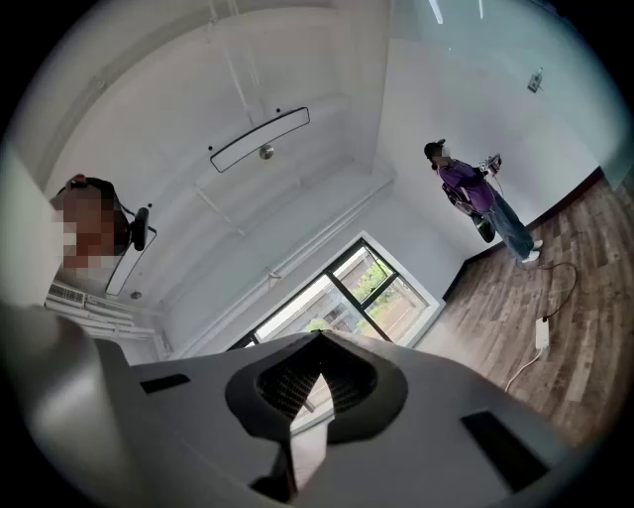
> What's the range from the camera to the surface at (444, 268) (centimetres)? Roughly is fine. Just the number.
192
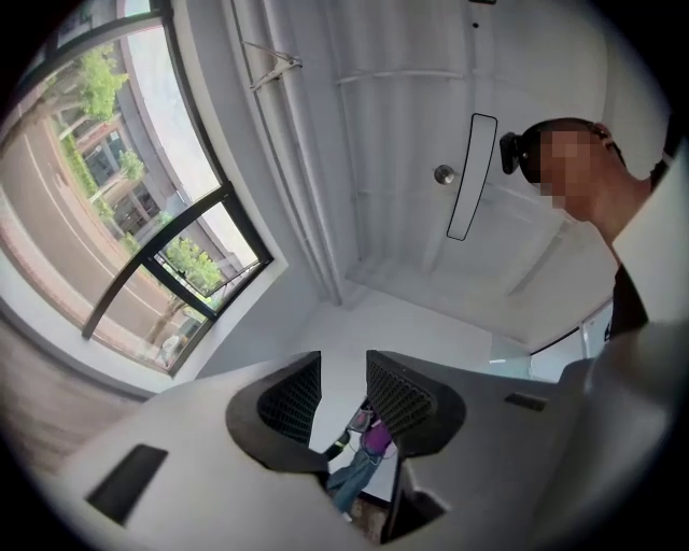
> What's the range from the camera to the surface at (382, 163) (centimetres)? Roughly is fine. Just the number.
165
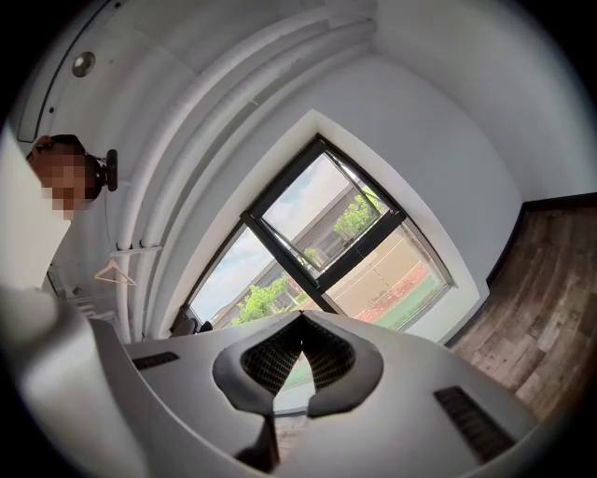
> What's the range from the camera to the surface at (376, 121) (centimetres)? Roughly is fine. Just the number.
63
